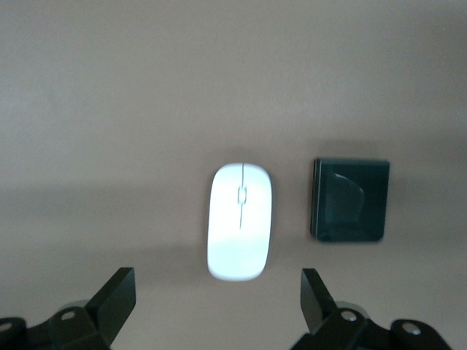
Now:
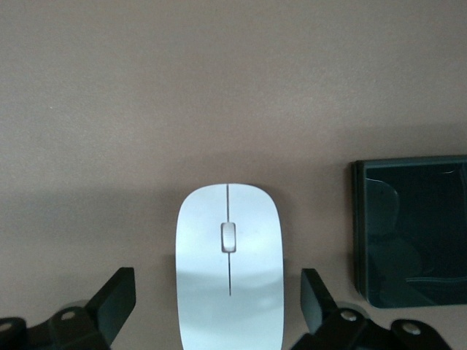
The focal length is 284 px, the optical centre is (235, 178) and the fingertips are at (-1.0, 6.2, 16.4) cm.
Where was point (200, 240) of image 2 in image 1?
[224, 198]
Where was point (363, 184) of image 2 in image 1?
[319, 173]
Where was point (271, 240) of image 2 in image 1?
[266, 205]
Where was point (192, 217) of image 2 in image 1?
[220, 183]
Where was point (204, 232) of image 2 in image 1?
[227, 194]
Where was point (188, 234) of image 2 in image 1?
[218, 192]
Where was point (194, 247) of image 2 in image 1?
[221, 200]
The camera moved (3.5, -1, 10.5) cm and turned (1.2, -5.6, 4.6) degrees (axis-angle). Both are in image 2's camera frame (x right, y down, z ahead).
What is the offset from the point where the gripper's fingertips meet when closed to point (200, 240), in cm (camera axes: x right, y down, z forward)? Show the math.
Same point in image 1: (224, 198)
Lens distortion: small
Without the rotation = (224, 198) rotated by (-1.2, 5.6, -4.6) degrees = (254, 204)
Parallax in x = 254 - 200 = 54 px
Pixels from centre = 254 - 235 = 19 px
Depth = (focal length * move right - pixels from centre * move ahead) / parallax = (284 * 3.5 - 19 * 10.5) / 54 = (994 - 199.5) / 54 = 794.5 / 54 = 14.7 cm
Right of the camera = (x - centre x) * depth / focal length = (200 - 235) * 14.7 / 284 = -1.8 cm
Down from the camera = (y - centre y) * depth / focal length = (240 - 178) * 14.7 / 284 = 3.2 cm
Offset = (right, down, depth) - fingertips = (-1.8, 3.2, 14.7) - (-1.0, 6.2, 16.4) = (-0.8, -3.0, -1.7) cm
Would the fingertips close on that exact spot? no
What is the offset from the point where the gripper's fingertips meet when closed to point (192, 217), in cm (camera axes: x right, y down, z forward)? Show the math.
Same point in image 1: (220, 183)
Lens distortion: small
Without the rotation = (220, 183) rotated by (-1.2, 5.6, -4.6) degrees = (248, 189)
Parallax in x = 248 - 192 = 56 px
Pixels from centre = 248 - 235 = 13 px
Depth = (focal length * move right - pixels from centre * move ahead) / parallax = (284 * 3.5 - 13 * 10.5) / 56 = (994 - 136.5) / 56 = 857.5 / 56 = 15.3 cm
Right of the camera = (x - centre x) * depth / focal length = (192 - 235) * 15.3 / 284 = -2.3 cm
Down from the camera = (y - centre y) * depth / focal length = (217 - 178) * 15.3 / 284 = 2.1 cm
Offset = (right, down, depth) - fingertips = (-2.3, 2.1, 15.3) - (-1.0, 6.2, 16.4) = (-1.3, -4.1, -1.1) cm
Would the fingertips close on that exact spot? no
